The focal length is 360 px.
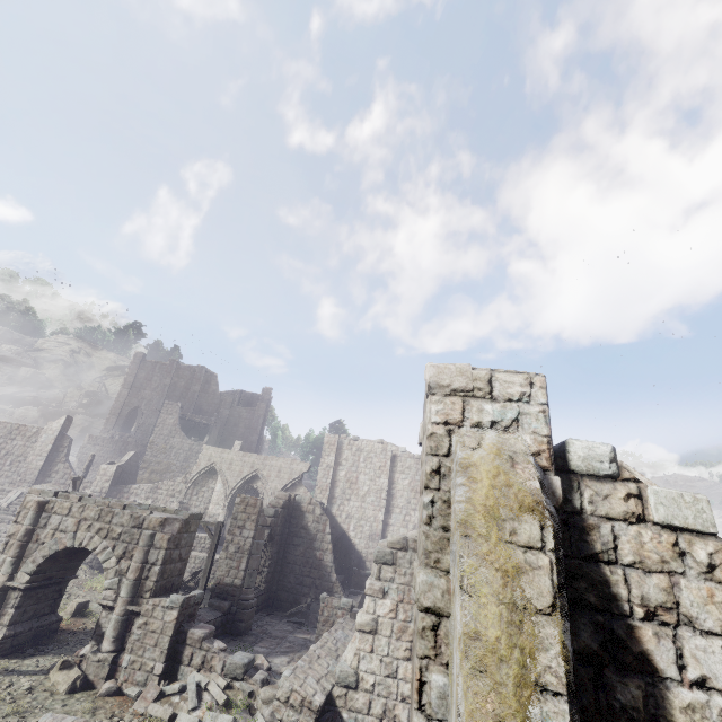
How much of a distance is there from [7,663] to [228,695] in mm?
7217

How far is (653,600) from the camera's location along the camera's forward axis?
336 centimetres

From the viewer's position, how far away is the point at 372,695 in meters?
10.4

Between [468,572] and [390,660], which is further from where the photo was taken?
[390,660]

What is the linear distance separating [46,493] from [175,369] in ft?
145

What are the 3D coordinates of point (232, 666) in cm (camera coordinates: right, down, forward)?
(-394, 938, 1110)

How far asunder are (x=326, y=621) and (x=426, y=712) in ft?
47.1

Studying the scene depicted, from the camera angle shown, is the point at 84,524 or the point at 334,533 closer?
the point at 84,524

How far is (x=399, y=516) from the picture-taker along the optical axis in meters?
30.5

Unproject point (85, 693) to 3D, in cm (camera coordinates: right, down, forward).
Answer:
(-816, 983, 1068)

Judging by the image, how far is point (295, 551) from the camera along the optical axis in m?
21.4

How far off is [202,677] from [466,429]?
1263 centimetres

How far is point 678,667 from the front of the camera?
3.15m

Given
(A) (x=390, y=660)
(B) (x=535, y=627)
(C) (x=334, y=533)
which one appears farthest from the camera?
(C) (x=334, y=533)

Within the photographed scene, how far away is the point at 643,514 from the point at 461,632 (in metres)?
2.44

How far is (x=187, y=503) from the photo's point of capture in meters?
31.9

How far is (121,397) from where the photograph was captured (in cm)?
5156

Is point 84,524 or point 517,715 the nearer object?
point 517,715

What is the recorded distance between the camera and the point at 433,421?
4121mm

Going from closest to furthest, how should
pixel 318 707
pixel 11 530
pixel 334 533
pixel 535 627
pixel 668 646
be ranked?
pixel 535 627
pixel 668 646
pixel 318 707
pixel 11 530
pixel 334 533

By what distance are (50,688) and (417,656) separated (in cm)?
1402

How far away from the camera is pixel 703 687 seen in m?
3.08

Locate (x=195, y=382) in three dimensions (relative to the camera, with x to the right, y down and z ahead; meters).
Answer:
(-24.94, 3.32, 54.47)
